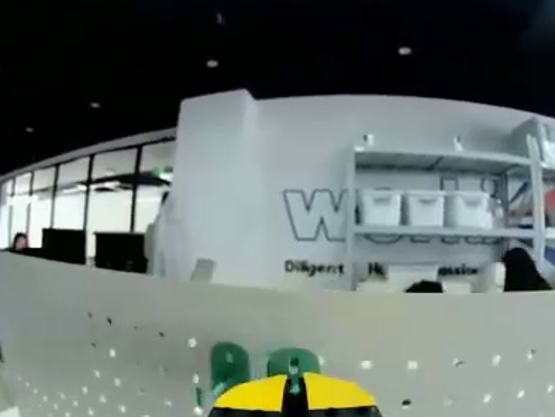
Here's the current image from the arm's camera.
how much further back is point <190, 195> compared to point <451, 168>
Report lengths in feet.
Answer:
1.8 ft.
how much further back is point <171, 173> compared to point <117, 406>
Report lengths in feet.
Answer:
11.4 ft.
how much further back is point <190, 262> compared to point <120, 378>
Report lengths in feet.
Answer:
8.0 ft.
